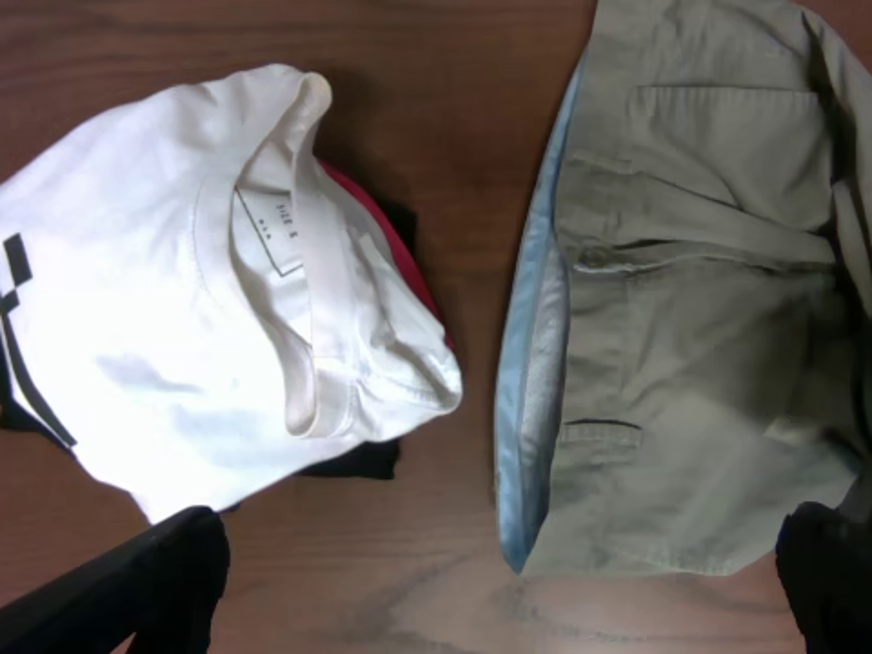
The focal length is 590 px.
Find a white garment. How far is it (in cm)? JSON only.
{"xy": [224, 335], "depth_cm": 27.2}
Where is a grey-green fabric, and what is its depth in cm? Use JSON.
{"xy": [753, 180], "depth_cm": 43.1}
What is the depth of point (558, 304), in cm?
41.5
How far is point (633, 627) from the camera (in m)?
0.38
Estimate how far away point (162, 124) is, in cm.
28.5
